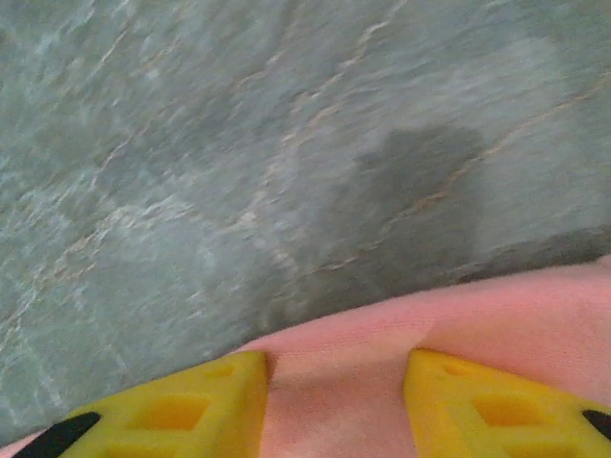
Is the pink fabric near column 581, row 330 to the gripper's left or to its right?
Right

